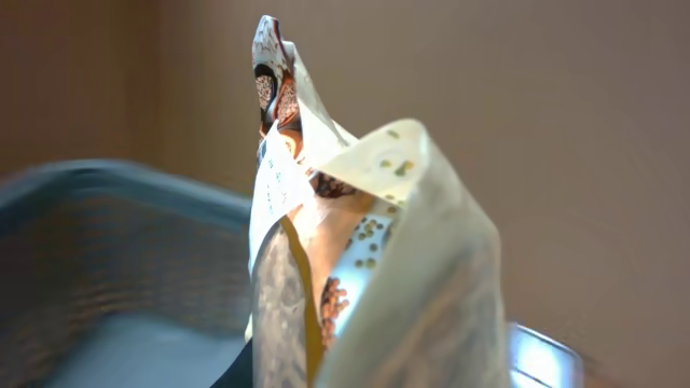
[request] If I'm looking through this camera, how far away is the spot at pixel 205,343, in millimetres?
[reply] 524 mm.
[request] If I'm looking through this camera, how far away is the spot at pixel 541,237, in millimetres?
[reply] 621 mm.
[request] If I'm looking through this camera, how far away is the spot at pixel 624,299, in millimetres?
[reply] 624 mm.
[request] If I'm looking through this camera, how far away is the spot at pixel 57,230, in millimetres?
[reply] 386 mm.
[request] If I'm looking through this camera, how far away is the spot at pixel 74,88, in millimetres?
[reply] 496 mm.
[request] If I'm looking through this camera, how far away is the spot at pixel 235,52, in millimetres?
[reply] 648 mm.
